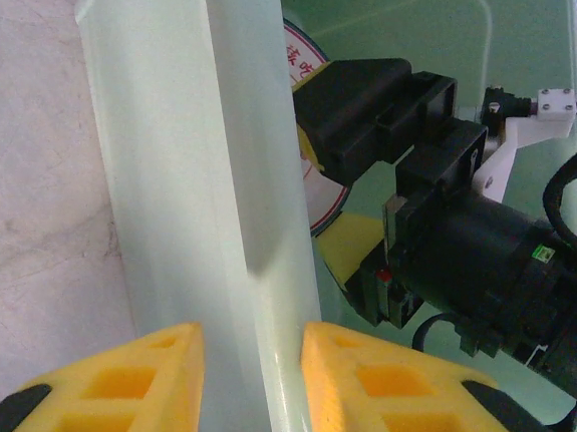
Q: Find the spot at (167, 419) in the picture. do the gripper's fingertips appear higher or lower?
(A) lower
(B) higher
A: B
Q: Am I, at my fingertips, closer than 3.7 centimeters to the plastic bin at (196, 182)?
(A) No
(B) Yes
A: A
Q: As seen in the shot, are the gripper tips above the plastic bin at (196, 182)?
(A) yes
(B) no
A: B
